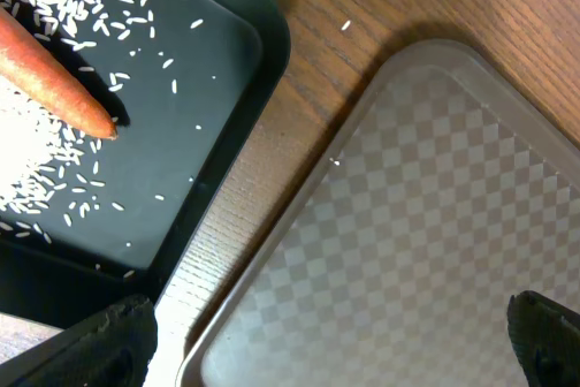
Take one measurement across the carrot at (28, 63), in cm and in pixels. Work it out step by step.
True size ~ 2.0 cm
Endpoints: (12, 81), (43, 48)
Size in the image = sqrt((43 - 12)**2 + (81 - 48)**2) = 45 px
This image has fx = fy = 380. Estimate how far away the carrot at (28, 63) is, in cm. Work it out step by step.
Depth = focal length * true size / size in the image = 380 * 2.0 / 45 = 16.9 cm
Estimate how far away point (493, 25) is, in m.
0.242
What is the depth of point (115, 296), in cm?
21.5
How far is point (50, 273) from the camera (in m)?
0.204
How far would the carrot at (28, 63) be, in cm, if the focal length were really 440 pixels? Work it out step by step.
Depth = focal length * true size / size in the image = 440 * 2.0 / 45 = 19.6 cm
